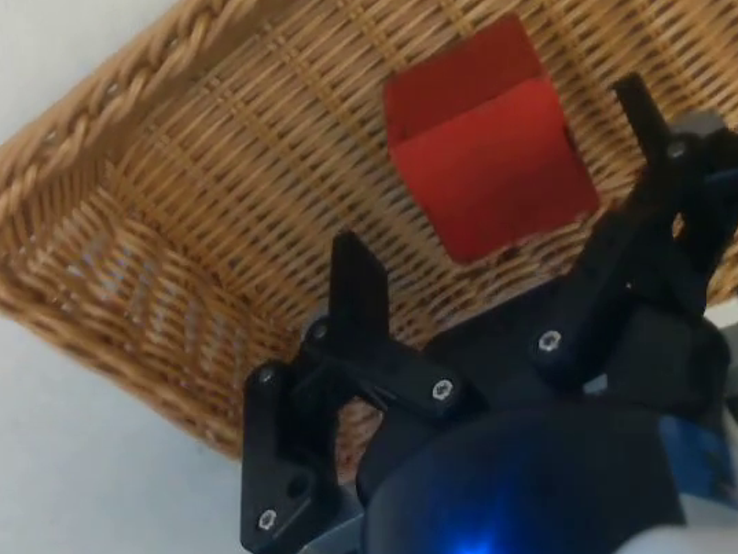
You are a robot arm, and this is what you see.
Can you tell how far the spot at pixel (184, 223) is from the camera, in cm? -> 31.6 cm.
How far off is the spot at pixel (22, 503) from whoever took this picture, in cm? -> It's roughly 44.7 cm from the lens.
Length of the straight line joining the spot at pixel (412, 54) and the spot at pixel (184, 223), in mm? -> About 106 mm.
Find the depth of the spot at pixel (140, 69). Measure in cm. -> 23.2 cm.
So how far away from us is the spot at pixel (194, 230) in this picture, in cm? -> Depth: 31.9 cm.
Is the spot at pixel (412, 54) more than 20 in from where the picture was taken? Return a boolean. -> false
